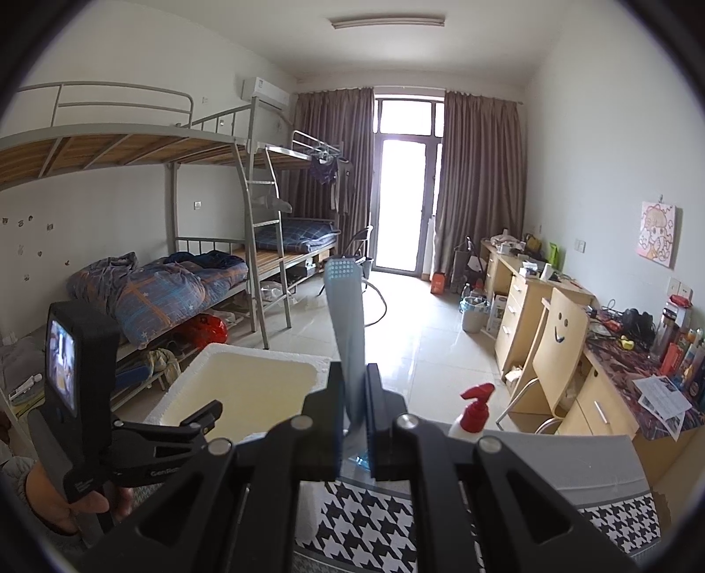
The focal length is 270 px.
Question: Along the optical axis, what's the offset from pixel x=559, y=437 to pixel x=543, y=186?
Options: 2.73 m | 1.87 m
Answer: 1.87 m

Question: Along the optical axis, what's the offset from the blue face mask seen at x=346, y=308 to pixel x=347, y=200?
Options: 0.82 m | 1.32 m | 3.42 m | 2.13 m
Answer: 3.42 m

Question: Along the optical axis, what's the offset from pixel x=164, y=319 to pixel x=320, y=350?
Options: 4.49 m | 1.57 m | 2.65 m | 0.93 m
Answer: 0.93 m

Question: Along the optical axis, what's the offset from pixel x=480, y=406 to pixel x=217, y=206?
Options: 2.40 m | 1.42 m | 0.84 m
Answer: 2.40 m

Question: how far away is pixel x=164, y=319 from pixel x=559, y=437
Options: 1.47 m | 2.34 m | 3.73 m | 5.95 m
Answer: 1.47 m

